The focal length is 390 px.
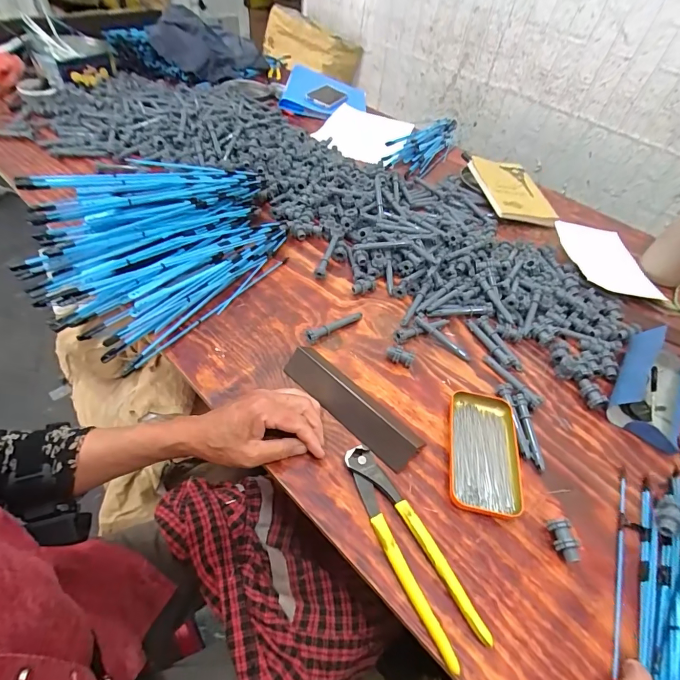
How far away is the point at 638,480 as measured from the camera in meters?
0.46

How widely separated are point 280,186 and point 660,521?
776mm

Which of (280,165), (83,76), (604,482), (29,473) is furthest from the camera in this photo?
(83,76)

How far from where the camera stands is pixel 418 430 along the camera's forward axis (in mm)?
476

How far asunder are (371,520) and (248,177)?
0.59 m

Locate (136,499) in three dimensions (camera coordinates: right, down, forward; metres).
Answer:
(-0.438, 0.341, 0.842)

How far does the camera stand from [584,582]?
387 millimetres

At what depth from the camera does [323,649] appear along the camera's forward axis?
505 mm

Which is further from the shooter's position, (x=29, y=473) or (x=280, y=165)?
(x=280, y=165)

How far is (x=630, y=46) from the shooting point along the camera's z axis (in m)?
1.48

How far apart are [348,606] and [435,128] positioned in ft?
3.45

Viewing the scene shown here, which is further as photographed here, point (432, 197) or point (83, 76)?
point (83, 76)

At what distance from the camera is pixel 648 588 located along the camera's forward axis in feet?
1.25

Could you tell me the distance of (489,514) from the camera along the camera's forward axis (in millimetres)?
409

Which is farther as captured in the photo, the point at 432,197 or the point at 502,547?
the point at 432,197

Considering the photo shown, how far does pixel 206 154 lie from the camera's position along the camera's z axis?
2.791 ft

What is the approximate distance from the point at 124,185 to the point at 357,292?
38.2 centimetres

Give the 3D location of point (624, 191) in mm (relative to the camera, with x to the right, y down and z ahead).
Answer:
(1242, -649, 1712)

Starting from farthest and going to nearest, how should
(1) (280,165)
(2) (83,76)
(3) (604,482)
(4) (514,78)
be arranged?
1. (4) (514,78)
2. (2) (83,76)
3. (1) (280,165)
4. (3) (604,482)

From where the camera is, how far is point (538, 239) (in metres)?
0.82

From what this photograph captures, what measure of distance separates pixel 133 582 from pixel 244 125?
2.913 ft

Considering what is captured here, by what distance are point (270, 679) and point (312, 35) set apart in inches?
107.00

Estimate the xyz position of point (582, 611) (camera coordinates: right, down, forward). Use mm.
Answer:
(228, 256, 370)
